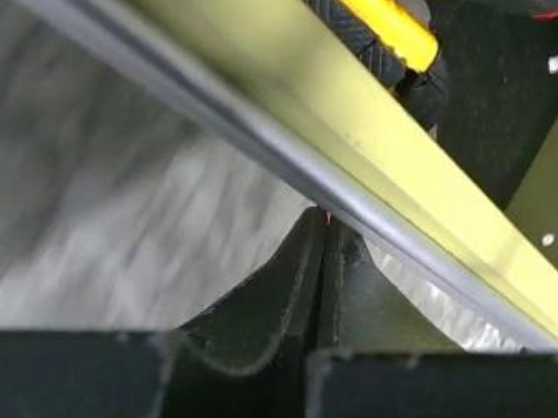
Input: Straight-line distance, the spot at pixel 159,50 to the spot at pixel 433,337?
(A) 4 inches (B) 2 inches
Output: B
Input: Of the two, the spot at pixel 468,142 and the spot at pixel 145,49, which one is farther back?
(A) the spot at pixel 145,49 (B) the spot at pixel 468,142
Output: B
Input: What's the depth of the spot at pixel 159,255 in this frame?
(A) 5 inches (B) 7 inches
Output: B
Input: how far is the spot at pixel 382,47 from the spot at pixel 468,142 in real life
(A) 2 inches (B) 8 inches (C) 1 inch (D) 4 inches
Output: D
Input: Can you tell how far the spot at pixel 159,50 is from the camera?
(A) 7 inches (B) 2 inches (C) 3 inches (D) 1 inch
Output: C
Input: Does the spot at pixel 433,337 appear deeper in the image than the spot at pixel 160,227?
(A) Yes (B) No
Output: B
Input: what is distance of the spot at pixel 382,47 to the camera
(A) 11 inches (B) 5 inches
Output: B
